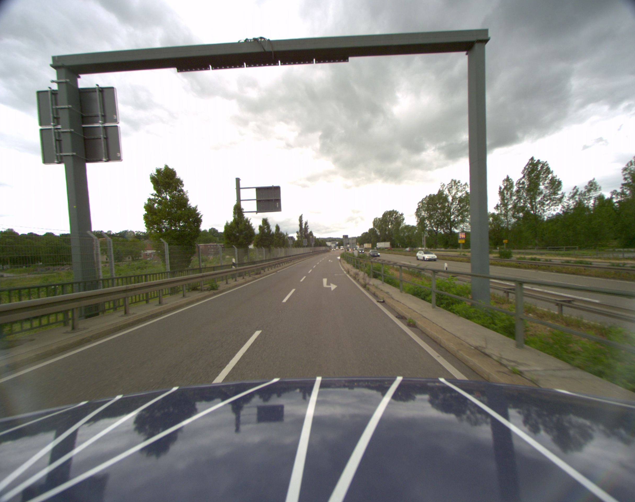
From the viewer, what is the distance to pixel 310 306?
783 cm

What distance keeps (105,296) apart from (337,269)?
1994 cm

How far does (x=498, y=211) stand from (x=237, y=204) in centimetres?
6507

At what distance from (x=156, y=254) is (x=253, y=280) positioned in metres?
6.06

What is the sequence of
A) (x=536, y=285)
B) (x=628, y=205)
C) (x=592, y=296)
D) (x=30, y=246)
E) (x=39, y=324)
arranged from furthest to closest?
(x=628, y=205)
(x=536, y=285)
(x=592, y=296)
(x=30, y=246)
(x=39, y=324)

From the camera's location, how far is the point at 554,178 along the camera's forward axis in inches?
1959

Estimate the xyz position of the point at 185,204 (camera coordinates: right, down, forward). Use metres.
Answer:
(-5.91, -2.07, 10.77)

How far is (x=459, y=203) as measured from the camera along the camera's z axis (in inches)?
2989

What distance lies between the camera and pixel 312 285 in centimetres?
1313

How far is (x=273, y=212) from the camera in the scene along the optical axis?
75.4ft

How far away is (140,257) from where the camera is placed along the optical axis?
322 inches

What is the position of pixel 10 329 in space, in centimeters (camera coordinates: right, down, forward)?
(-508, 129, 395)

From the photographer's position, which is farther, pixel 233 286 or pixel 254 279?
pixel 254 279

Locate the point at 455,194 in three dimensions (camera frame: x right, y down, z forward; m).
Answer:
(44.74, -18.31, 78.05)

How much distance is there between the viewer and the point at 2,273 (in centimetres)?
467

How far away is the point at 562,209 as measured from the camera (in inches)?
1845

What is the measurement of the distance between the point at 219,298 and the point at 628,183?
60.6 meters

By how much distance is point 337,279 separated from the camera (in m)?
16.1

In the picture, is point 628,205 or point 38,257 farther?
point 628,205

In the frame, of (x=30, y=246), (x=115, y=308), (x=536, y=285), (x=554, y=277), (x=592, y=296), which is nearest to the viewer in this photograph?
(x=30, y=246)

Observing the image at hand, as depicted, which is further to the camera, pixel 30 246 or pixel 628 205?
pixel 628 205

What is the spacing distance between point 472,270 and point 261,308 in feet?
21.1

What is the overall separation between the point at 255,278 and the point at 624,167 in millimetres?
60252
